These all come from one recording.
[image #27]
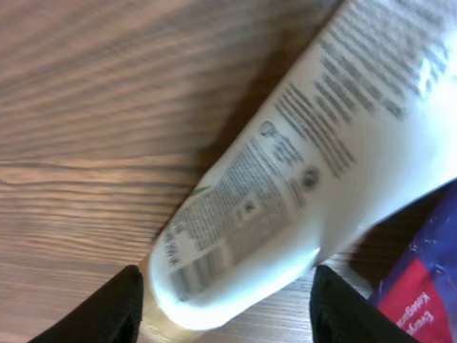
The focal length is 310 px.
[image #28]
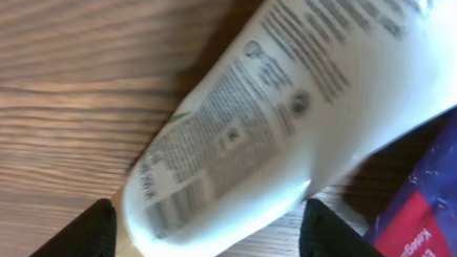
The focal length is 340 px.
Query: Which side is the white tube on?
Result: right
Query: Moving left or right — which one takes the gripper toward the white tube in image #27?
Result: right
